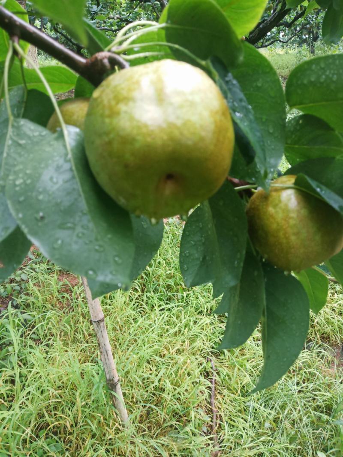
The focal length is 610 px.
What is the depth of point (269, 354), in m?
0.424
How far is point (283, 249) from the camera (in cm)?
39.3
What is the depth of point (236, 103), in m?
0.343
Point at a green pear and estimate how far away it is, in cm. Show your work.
Pixel: (158, 137)
Edges: (150, 63), (168, 216)
Size in the image = √((168 − 150)² + (216 − 63)²) = 154 px
Physical size ≈ 8.3 cm
Distance = focal length × physical size / size in the image = 610 × 8.3 / 154 = 32.9 cm
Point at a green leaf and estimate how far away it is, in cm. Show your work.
Pixel: (67, 206)
Edges: (14, 121), (122, 287)
Size in the image = √((122 − 14)² + (287 − 121)²) = 198 px
Physical size ≈ 10.9 cm
Distance = focal length × physical size / size in the image = 610 × 10.9 / 198 = 33.6 cm
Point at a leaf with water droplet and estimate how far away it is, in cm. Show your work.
Pixel: (281, 325)
Edges: (272, 385), (287, 276)
Size in the image = √((287 − 272)² + (385 − 276)²) = 110 px
Physical size ≈ 7.8 cm
Distance = focal length × physical size / size in the image = 610 × 7.8 / 110 = 43.3 cm
